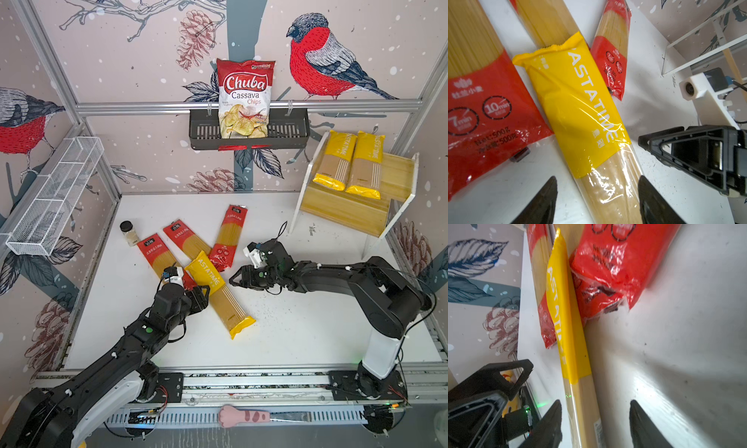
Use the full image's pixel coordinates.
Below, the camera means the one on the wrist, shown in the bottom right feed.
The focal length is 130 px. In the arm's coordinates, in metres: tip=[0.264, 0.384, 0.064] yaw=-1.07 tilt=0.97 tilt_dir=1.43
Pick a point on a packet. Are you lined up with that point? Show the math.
Packet: pixel (583, 408)
Where the gripper would land if lowered vertically: (632, 388)
Offset right in the picture: about -0.036 m
Offset up in the picture: about -0.020 m
Picture right, in the arm's axes = (cos(yaw), sin(yaw)) = (cos(-1.07), sin(-1.07)) = (0.480, -0.877)
Picture up, in the arm's axes = (-sin(yaw), cos(yaw)) = (0.877, 0.480)
Move = offset right * picture right + offset up * picture up = -0.036 * (0.480, -0.877) + (-0.020) * (0.877, 0.480) = (-0.035, 0.022) m
New position = tip + move = (0.264, 0.384) + (-0.035, 0.022) = (0.229, 0.406) m
Length of the move = sqrt((-0.035)^2 + 0.022^2) = 0.041 m
Lined up (within 0.02 m)? 0.041 >= 0.02, so no
